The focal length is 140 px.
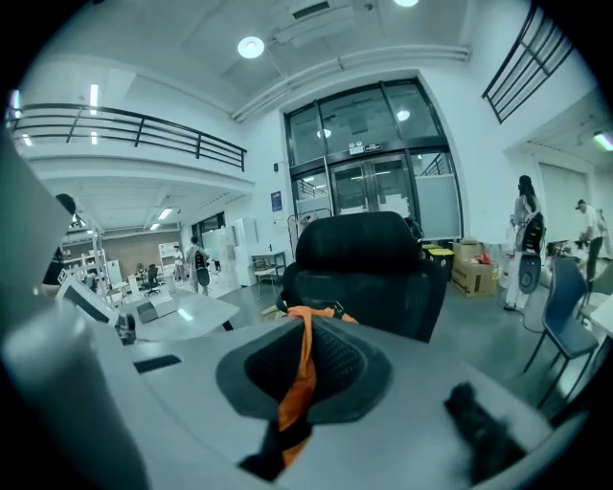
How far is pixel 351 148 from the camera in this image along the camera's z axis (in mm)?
2566

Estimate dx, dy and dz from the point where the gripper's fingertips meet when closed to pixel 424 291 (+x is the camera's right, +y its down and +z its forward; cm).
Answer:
(31.0, 7.0, 20.7)

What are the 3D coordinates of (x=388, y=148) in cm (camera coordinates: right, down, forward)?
(150.5, -185.0, 227.7)

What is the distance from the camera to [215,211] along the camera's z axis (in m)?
4.448

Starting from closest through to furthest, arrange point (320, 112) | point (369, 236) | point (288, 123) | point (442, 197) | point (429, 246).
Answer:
point (369, 236) → point (442, 197) → point (429, 246) → point (320, 112) → point (288, 123)

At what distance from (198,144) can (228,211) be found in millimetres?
2144

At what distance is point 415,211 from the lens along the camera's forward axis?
231.7 centimetres

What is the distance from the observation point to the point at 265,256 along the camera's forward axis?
317.5cm

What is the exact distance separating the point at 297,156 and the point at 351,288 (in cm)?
374.5

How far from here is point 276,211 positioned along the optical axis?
3.305 m

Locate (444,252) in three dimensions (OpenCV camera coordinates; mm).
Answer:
(2377, 128, 2000)

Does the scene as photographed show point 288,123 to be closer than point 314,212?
No

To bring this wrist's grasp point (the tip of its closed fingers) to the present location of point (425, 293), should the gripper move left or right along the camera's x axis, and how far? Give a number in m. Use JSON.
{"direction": "right", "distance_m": 0.313}

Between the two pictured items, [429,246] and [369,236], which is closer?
[369,236]

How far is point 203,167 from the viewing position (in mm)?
2257

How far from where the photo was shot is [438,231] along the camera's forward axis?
2.198 meters

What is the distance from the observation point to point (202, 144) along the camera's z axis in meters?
2.381

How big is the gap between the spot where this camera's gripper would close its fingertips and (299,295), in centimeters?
40.0

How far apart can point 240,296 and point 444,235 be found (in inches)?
169.61

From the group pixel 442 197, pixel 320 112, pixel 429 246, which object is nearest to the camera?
pixel 442 197

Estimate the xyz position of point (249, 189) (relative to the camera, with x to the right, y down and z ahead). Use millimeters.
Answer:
(-1556, -1416, 3431)

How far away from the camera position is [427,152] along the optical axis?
80.19 inches

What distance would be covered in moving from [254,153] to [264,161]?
511 mm

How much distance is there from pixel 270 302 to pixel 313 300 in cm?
225.0

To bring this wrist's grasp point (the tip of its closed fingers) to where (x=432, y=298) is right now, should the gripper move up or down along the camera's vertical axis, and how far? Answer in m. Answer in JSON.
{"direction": "down", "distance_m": 0.088}

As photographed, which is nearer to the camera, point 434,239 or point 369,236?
point 369,236

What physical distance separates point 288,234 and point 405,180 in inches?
104.92
